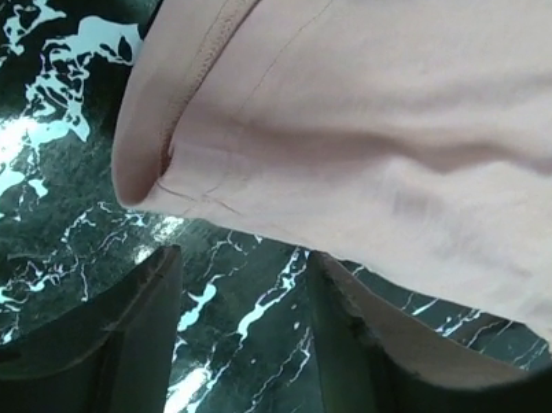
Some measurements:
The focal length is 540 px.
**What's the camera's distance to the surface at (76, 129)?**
About 6.9 in

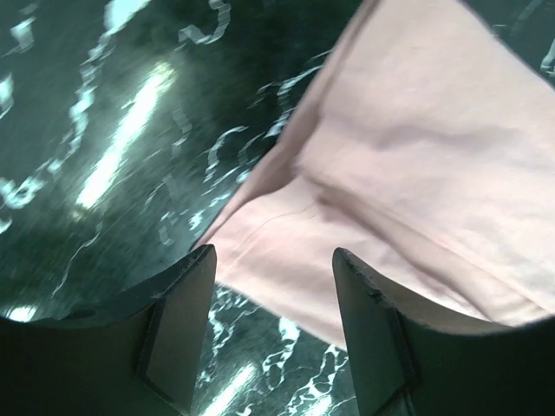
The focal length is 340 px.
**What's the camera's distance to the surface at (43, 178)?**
About 7.9 in

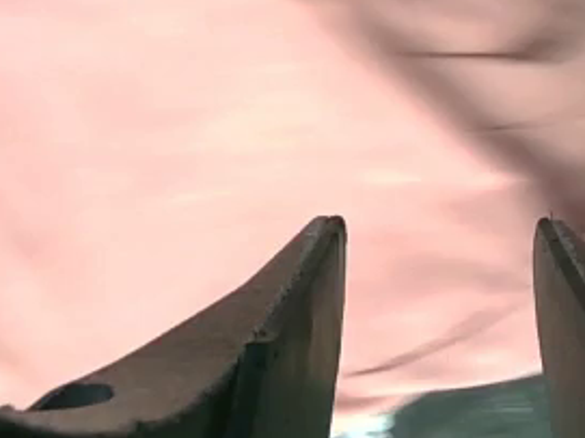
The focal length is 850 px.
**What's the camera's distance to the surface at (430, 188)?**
About 10.0 in

